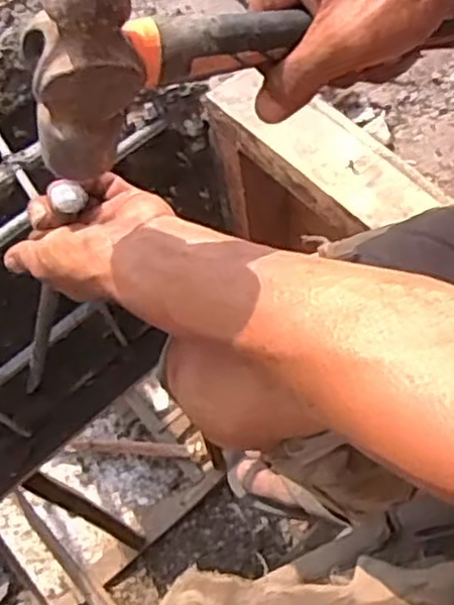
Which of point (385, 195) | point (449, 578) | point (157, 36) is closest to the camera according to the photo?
point (157, 36)

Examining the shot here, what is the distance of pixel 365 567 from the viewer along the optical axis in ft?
1.391

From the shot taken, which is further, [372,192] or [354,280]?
[372,192]

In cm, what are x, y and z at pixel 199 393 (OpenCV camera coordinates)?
(-1.6, 5.4, 44.7)

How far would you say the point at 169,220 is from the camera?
0.415 metres

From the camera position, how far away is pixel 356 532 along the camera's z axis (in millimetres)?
506

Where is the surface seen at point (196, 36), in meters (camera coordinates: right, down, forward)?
(-0.014, -0.119, 0.317)

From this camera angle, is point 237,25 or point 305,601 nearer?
point 237,25

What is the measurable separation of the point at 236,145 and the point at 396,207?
15.8 centimetres

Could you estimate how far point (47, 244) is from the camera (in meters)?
0.433

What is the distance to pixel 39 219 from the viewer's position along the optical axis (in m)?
0.464

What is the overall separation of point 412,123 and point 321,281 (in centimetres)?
31.8

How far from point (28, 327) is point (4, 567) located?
0.263 metres

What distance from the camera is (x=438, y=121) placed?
601mm

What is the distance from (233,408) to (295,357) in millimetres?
119

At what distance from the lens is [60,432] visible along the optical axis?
0.896 metres

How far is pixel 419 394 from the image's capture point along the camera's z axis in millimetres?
286

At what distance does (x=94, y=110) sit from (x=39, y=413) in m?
0.609

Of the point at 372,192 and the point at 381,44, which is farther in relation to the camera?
the point at 372,192

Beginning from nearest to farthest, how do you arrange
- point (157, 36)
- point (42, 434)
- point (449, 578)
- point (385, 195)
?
point (157, 36), point (449, 578), point (385, 195), point (42, 434)

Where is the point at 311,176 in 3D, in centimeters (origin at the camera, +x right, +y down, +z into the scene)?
(6.6, -9.9, 56.0)

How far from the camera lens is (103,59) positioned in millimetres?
294

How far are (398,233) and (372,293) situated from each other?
0.133 m
